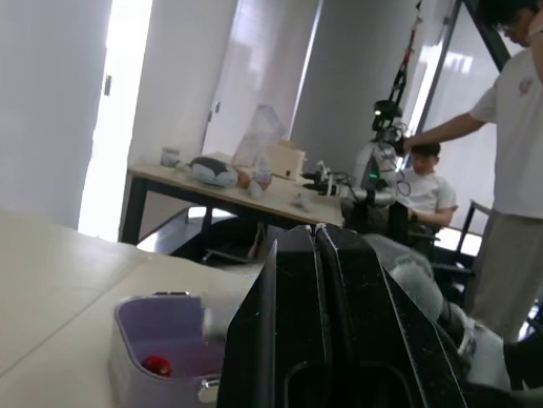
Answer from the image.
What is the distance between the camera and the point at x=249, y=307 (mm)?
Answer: 68 millimeters
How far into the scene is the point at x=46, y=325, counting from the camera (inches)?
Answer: 19 inches
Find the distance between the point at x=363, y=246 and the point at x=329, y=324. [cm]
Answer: 2 centimeters
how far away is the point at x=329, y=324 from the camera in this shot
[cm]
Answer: 6 centimeters
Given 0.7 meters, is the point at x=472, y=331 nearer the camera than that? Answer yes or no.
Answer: yes
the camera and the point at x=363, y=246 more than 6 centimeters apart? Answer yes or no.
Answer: yes
